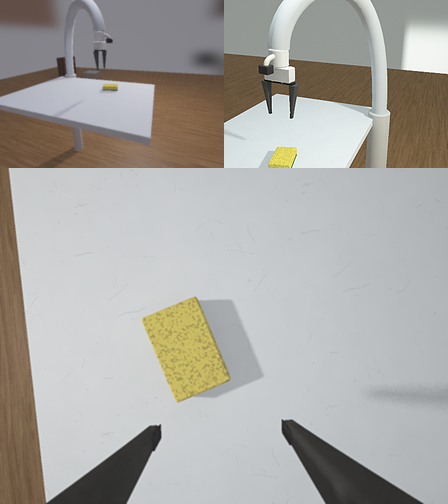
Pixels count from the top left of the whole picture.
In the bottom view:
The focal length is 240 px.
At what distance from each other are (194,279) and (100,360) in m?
0.137

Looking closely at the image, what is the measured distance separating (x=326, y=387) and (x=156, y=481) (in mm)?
217

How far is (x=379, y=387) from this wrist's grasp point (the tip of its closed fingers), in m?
0.222

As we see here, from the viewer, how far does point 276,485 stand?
26.9 centimetres

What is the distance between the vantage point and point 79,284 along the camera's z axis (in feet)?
0.861

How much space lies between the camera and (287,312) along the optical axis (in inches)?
10.62

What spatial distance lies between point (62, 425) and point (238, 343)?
8.39 inches

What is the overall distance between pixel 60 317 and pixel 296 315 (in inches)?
10.27

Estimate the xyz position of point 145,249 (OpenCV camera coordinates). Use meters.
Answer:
(-0.086, -0.095, 0.265)

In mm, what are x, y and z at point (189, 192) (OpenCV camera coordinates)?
(-38, -160, 267)

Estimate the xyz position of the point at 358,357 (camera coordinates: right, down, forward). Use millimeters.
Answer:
(153, 24, 272)

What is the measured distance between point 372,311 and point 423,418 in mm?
137

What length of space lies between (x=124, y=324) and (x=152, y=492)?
188mm

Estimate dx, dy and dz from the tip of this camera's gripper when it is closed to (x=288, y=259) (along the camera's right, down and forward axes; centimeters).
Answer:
(7.4, -14.0, 13.0)

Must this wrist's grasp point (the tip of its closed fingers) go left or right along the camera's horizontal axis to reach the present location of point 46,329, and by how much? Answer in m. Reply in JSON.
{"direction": "left", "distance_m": 0.192}

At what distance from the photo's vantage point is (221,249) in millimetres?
267

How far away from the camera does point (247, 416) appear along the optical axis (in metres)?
0.268

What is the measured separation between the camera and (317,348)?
0.271m

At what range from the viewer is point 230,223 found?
0.879 ft

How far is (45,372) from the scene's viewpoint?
261mm

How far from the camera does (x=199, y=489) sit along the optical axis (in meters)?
0.266
